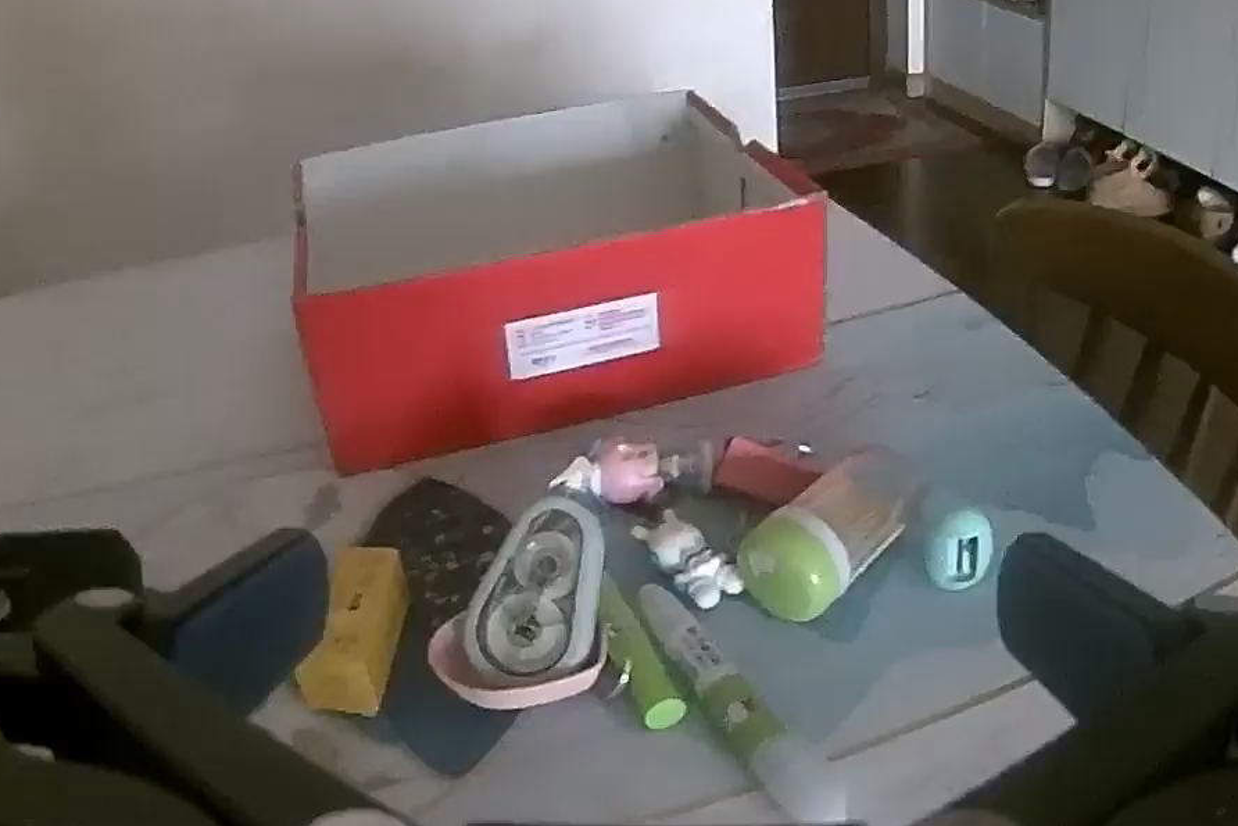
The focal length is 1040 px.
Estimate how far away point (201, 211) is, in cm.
141.1
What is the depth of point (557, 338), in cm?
53.1
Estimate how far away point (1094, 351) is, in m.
0.726
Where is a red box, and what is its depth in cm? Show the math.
Position in the image: (493, 282)
Edges: (297, 323), (824, 212)
Size in the image = √((824 - 297)² + (323 - 212)²) = 539 px
Real size ≈ 27.8 cm
Distance = focal length · real size / size in the image = 1040 · 27.8 / 539 = 53.6 cm
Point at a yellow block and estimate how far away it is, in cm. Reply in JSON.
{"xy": [346, 676], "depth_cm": 37.8}
